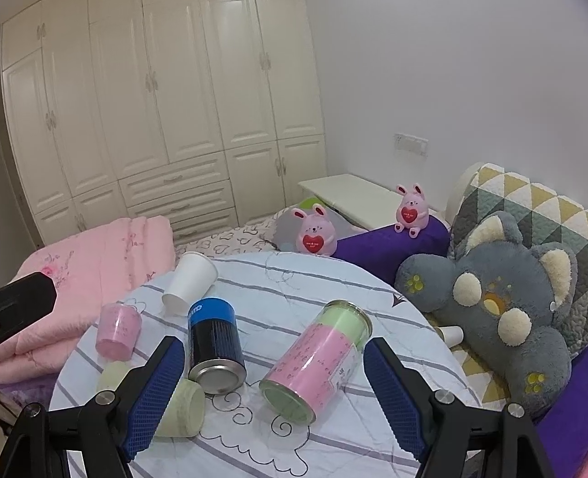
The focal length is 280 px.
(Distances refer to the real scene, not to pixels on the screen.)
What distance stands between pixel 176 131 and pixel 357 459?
6.405 ft

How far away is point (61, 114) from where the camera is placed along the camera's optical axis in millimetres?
1277

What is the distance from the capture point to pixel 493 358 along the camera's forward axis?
21.35 inches

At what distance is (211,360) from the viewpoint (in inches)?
10.05

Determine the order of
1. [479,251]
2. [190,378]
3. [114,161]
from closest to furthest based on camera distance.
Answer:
1. [190,378]
2. [479,251]
3. [114,161]

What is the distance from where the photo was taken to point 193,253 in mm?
432

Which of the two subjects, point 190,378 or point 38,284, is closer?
point 38,284

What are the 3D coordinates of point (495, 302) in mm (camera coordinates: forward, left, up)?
(569, -519, -142)

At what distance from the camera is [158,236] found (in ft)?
4.197

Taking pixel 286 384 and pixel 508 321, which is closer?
pixel 286 384

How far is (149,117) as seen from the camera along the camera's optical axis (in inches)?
61.87

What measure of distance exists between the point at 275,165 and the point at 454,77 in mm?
1420

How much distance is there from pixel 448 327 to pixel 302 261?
0.480 m

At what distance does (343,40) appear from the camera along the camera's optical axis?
1424mm

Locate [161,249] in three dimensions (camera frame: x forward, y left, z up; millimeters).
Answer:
(1177, 600, -37)

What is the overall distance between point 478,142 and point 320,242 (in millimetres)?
783

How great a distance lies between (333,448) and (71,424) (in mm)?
237

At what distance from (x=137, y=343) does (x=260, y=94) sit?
186.0 cm

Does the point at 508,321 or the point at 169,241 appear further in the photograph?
the point at 169,241

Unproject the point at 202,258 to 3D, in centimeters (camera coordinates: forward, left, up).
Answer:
(43.1, 14.5, -3.0)

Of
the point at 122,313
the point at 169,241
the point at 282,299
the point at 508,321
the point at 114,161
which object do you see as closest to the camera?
the point at 122,313

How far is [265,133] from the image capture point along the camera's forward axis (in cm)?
192.1

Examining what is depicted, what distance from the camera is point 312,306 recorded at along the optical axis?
398mm
